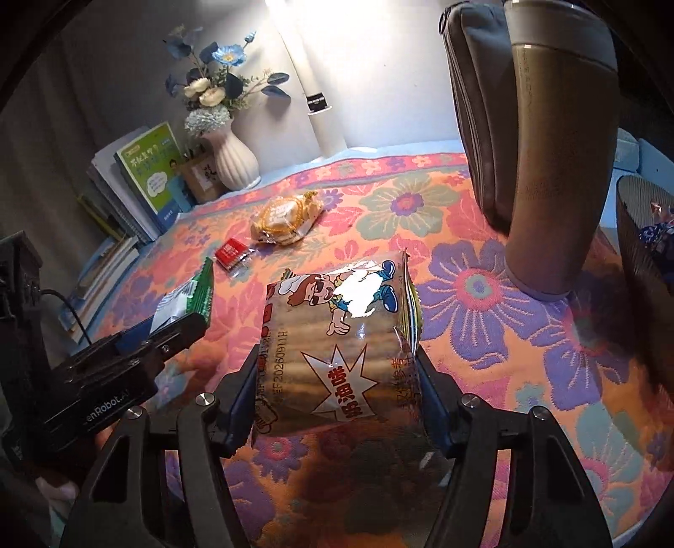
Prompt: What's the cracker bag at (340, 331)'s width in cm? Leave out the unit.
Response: 6.2

